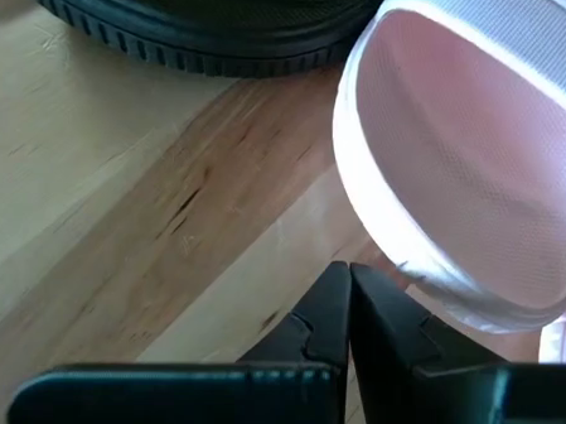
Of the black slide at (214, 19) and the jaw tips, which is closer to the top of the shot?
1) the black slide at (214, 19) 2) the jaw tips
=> 1
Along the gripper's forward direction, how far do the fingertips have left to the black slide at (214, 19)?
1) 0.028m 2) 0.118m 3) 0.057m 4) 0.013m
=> 1
